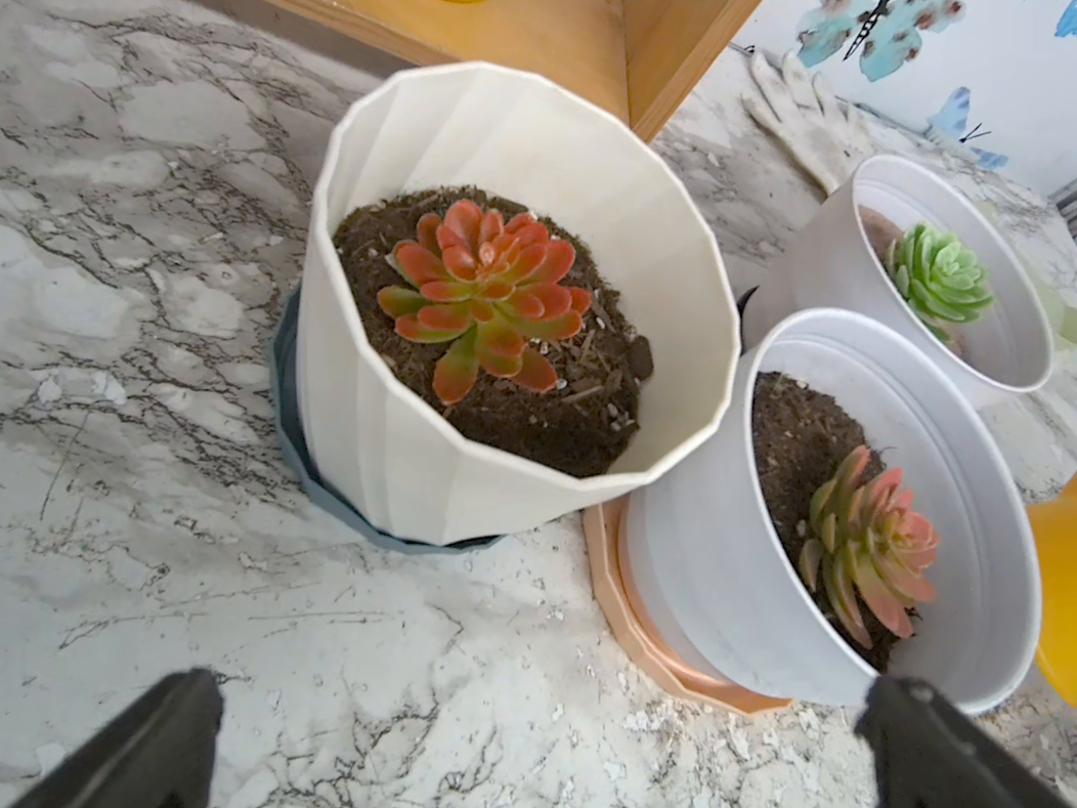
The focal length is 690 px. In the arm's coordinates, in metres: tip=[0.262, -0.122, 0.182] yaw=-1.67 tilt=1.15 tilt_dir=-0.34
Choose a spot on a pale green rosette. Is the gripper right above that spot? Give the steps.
Pale green rosette: pixel (938, 268)
Spot straight below the gripper: (297, 788)
Offset right in the image ≈ 0.248 m
Offset up in the image ≈ 0.202 m
Image right, in the arm's axes = (cos(yaw), sin(yaw)) = (cos(-1.67), sin(-1.67)) = (-0.099, -0.995)
Image up, in the arm's axes = (-sin(yaw), cos(yaw)) = (0.995, -0.099)
Move = offset right * image right + offset up * image up = 0.248 * (-0.099, -0.995) + 0.202 * (0.995, -0.099) = (0.176, -0.267) m
Goal = tip + move = (0.262, -0.122) + (0.176, -0.267) = (0.438, -0.389) m
Length of the move = sqrt(0.176^2 + (-0.267)^2) = 0.320 m
Lined up (within 0.02 m)? 0.320 >= 0.02, so no
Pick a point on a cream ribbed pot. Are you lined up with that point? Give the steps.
Cream ribbed pot: pixel (400, 437)
Spot straight below the gripper: (297, 788)
Offset right in the image ≈ -0.008 m (measured parallel to the ground, though from here the point appears right of the landing spot)
Offset up in the image ≈ 0.062 m
Image right, in the arm's axes = (cos(yaw), sin(yaw)) = (cos(-1.67), sin(-1.67)) = (-0.099, -0.995)
Image up, in the arm's axes = (-sin(yaw), cos(yaw)) = (0.995, -0.099)
Move = offset right * image right + offset up * image up = -0.008 * (-0.099, -0.995) + 0.062 * (0.995, -0.099) = (0.062, 0.002) m
Goal = tip + move = (0.262, -0.122) + (0.062, 0.002) = (0.324, -0.120) m
Length of the move = sqrt(0.062^2 + 0.002^2) = 0.062 m
Lined up (within 0.02 m)? 0.062 >= 0.02, so no
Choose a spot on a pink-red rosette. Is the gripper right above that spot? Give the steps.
Pink-red rosette: pixel (866, 545)
Spot straight below the gripper: (297, 788)
Offset right in the image ≈ 0.163 m
Offset up in the image ≈ 0.065 m
Image right, in the arm's axes = (cos(yaw), sin(yaw)) = (cos(-1.67), sin(-1.67)) = (-0.099, -0.995)
Image up, in the arm's axes = (-sin(yaw), cos(yaw)) = (0.995, -0.099)
Move = offset right * image right + offset up * image up = 0.163 * (-0.099, -0.995) + 0.065 * (0.995, -0.099) = (0.049, -0.169) m
Goal = tip + move = (0.262, -0.122) + (0.049, -0.169) = (0.311, -0.291) m
Length of the move = sqrt(0.049^2 + (-0.169)^2) = 0.176 m
Lined up (within 0.02 m)? 0.176 >= 0.02, so no
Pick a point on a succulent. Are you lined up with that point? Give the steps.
Succulent: pixel (482, 294)
Spot straight below the gripper: (297, 788)
Offset right in the image ≈ 0.011 m
Offset up in the image ≈ 0.112 m
Image right, in the arm's axes = (cos(yaw), sin(yaw)) = (cos(-1.67), sin(-1.67)) = (-0.099, -0.995)
Image up, in the arm's axes = (-sin(yaw), cos(yaw)) = (0.995, -0.099)
Move = offset right * image right + offset up * image up = 0.011 * (-0.099, -0.995) + 0.112 * (0.995, -0.099) = (0.110, -0.022) m
Goal = tip + move = (0.262, -0.122) + (0.110, -0.022) = (0.372, -0.144) m
Length of the move = sqrt(0.110^2 + (-0.022)^2) = 0.112 m
Lined up (within 0.02 m)? 0.112 >= 0.02, so no
